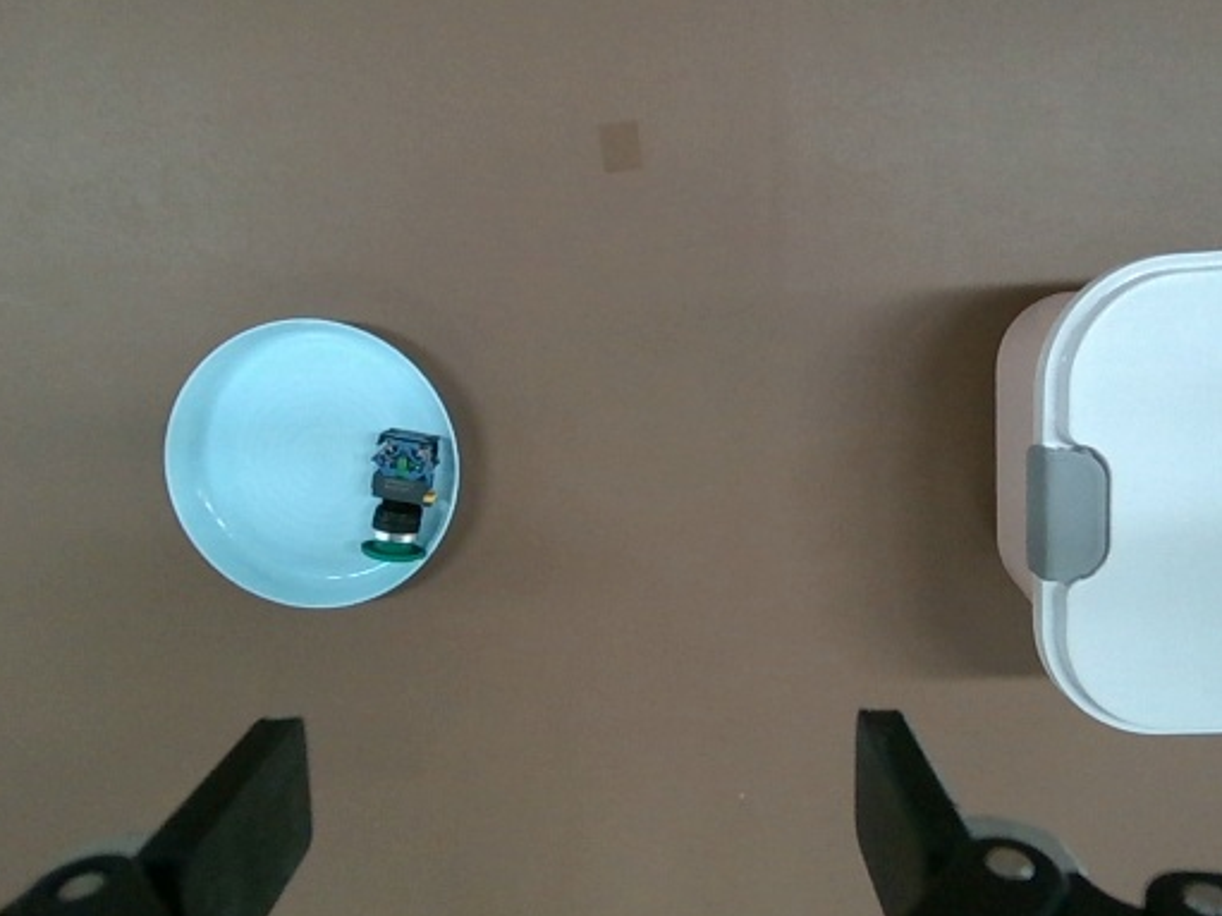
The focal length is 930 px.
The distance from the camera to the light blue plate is 59 centimeters.
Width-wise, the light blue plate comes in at 18 centimeters.
